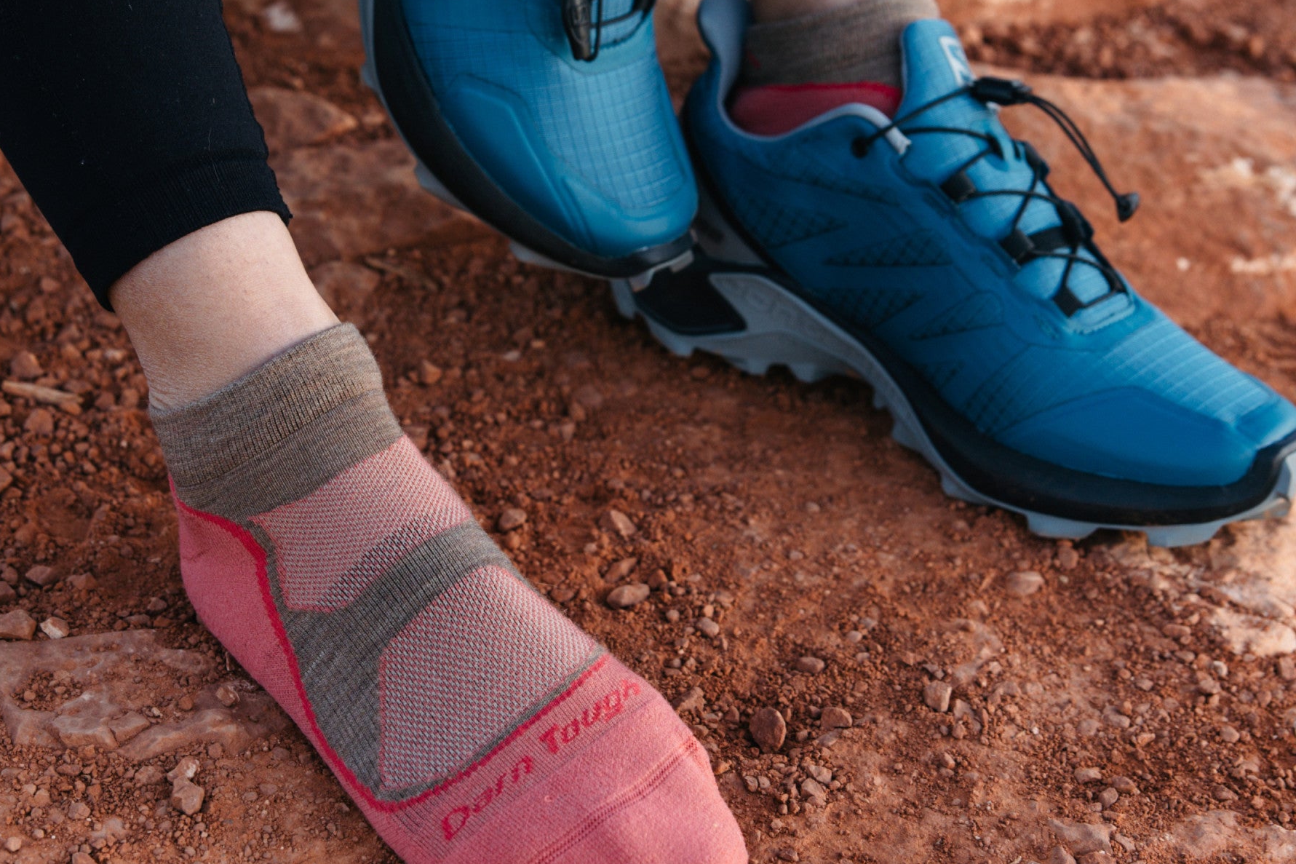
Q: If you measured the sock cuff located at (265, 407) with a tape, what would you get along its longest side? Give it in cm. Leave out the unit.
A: 7.5
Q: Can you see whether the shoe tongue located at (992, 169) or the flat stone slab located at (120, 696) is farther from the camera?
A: shoe tongue
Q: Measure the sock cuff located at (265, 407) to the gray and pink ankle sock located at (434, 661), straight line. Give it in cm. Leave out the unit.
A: 9.8
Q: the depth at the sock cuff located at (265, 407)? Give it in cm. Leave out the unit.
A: 65.2
